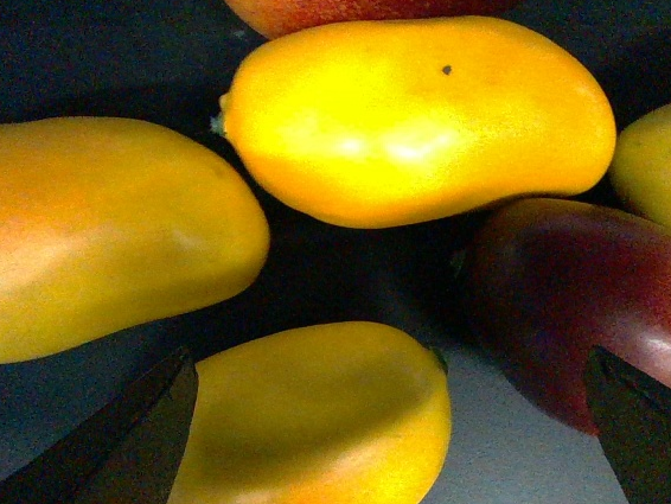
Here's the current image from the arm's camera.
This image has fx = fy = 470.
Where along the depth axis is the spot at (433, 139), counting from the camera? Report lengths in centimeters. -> 11.8
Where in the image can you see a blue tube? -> no blue tube visible
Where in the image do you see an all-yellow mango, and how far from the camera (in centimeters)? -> (317, 426), 10.7 cm
